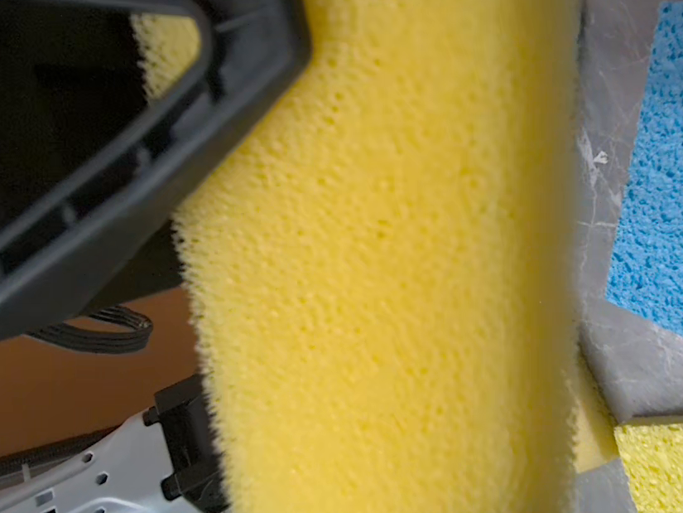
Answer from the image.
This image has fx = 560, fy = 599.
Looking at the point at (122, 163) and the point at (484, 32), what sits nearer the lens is the point at (484, 32).
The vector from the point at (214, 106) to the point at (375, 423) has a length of 52 millimetres.
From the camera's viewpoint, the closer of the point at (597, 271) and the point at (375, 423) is the point at (375, 423).
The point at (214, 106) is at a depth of 83 millimetres.
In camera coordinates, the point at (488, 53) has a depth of 70 millimetres.
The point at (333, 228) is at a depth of 91 millimetres.
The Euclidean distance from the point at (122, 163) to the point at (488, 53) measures 55 millimetres.
